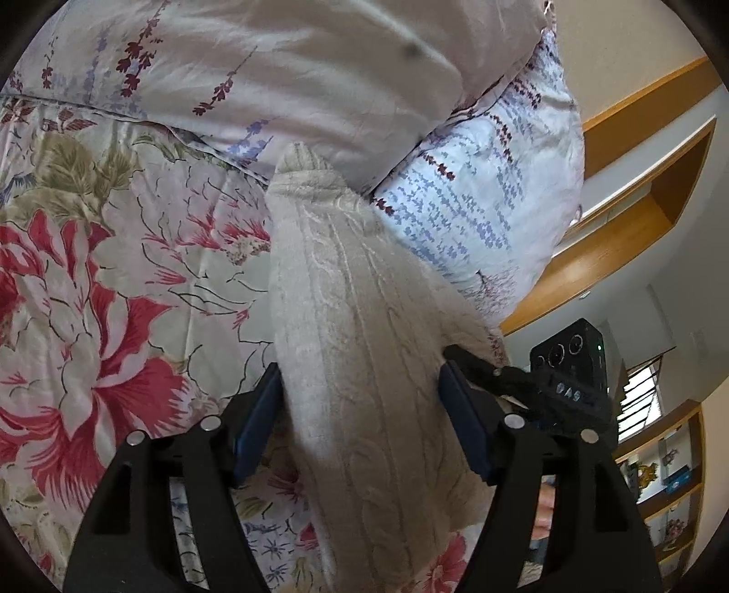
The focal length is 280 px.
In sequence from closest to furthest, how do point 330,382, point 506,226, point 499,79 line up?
point 330,382 < point 499,79 < point 506,226

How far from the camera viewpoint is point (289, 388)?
0.339 ft

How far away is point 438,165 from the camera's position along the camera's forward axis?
23.7cm

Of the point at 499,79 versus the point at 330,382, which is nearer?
the point at 330,382

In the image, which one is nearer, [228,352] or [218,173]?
[228,352]

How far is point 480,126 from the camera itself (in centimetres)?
22.4

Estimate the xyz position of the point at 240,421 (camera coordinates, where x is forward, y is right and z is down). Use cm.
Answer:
(7.4, -3.8, 3.8)

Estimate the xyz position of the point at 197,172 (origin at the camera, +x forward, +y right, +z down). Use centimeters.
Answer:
(13.5, -10.0, -7.5)

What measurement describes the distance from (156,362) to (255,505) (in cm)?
6.6

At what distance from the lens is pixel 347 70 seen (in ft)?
0.412

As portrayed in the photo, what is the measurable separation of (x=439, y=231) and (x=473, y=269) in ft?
0.275

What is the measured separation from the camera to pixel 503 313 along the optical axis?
42.4 centimetres

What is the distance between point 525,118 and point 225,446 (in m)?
0.373

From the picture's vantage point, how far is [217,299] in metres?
0.116

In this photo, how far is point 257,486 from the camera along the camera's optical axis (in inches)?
3.37

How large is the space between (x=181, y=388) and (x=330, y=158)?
0.169 m

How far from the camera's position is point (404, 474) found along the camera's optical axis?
92 millimetres
